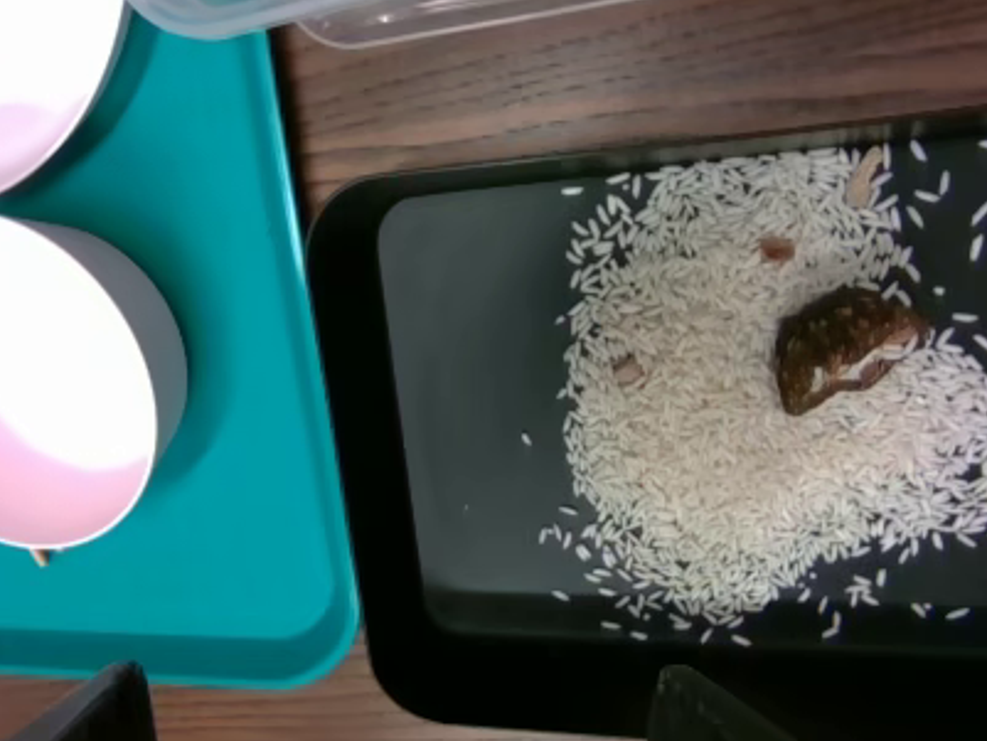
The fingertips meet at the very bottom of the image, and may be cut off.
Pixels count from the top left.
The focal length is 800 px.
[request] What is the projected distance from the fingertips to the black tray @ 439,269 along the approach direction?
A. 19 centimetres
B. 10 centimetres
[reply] A.
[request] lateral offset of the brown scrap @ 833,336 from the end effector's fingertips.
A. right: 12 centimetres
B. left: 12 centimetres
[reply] A.
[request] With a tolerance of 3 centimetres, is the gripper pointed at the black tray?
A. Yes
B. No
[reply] A.
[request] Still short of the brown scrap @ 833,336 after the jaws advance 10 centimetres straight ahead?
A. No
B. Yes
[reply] B.
